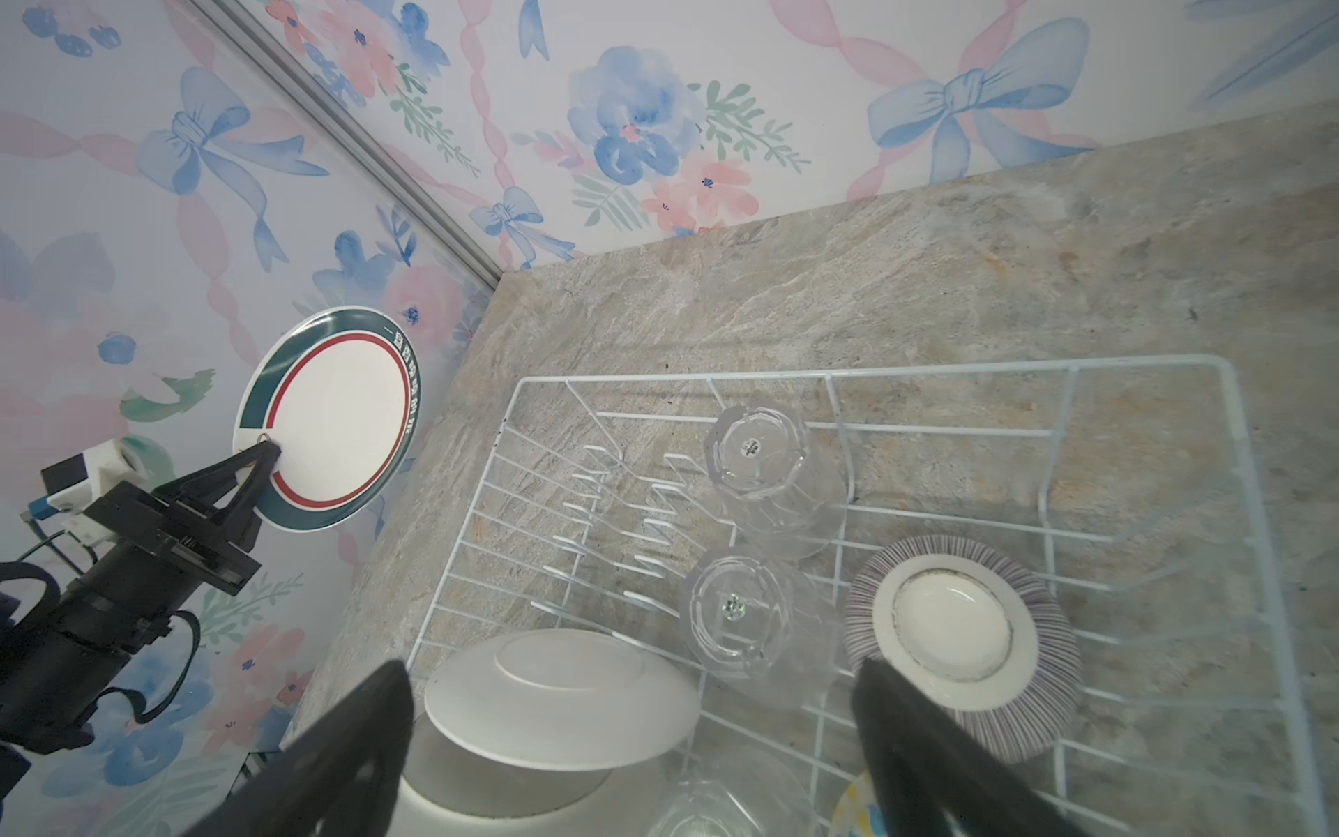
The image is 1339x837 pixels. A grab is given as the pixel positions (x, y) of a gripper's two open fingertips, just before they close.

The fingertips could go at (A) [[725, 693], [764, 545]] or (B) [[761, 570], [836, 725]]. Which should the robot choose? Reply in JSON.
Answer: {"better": "A", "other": "finger_hits_object"}

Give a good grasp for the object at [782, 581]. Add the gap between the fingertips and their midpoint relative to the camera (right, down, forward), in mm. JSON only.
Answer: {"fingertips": [[724, 699], [786, 545]], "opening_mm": 90, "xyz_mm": [73, 112, 279]}

